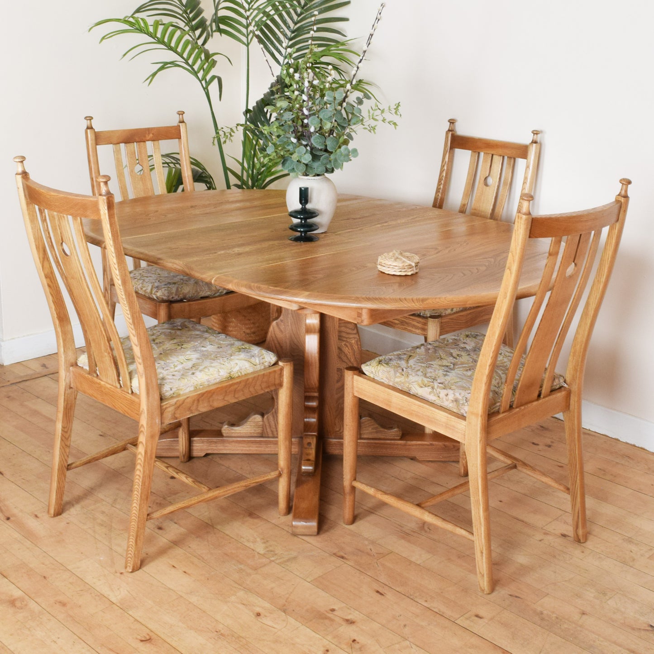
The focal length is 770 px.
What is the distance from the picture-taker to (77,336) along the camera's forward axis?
11.5 feet

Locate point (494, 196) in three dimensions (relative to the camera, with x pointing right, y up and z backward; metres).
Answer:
(0.62, 0.48, -2.86)

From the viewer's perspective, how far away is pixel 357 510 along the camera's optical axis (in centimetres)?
225

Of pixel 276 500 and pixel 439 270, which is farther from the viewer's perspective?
pixel 276 500

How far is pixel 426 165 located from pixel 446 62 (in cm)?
41

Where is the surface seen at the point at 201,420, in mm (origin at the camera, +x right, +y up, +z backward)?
(-453, -337, -2791)

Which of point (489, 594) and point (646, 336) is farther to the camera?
point (646, 336)

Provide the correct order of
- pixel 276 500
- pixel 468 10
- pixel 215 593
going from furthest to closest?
pixel 468 10
pixel 276 500
pixel 215 593

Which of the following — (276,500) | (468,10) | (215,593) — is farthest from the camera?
(468,10)

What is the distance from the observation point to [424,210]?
2680 mm

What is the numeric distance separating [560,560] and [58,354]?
4.77 feet

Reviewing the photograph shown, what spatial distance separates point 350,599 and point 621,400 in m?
1.38

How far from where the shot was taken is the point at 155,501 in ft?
7.46

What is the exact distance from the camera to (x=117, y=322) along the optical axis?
357 cm

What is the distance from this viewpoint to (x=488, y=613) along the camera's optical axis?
1.83m

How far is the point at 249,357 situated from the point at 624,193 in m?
1.01

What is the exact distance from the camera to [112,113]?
3.36 metres

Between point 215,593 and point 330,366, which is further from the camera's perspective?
point 330,366

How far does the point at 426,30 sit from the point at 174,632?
2.39 meters

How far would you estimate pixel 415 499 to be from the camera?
91.4 inches

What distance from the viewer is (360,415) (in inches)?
102

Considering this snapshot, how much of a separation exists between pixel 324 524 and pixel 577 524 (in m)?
0.69

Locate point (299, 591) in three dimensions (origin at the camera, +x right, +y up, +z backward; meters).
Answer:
(-0.07, -0.65, -1.89)
